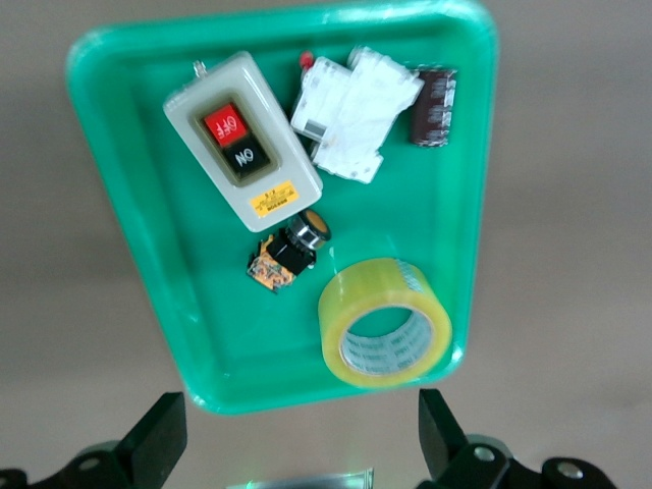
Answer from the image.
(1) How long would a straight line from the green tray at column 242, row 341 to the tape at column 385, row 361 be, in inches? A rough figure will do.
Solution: 5
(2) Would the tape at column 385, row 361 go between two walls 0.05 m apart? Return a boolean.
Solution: False
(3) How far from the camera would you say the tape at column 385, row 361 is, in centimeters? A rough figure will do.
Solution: 37
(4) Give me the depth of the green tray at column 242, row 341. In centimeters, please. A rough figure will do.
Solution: 38
